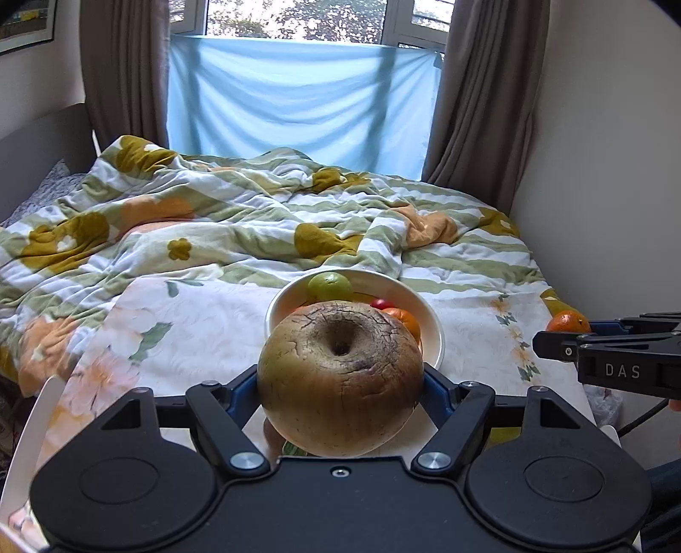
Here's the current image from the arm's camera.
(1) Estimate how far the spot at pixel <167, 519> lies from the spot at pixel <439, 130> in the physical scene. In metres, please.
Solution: 1.496 m.
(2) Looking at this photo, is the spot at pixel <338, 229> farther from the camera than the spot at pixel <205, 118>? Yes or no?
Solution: No.
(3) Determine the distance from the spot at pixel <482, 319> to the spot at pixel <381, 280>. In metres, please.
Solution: 0.159 m.
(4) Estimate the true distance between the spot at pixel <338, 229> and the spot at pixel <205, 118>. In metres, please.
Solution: 1.025 m.
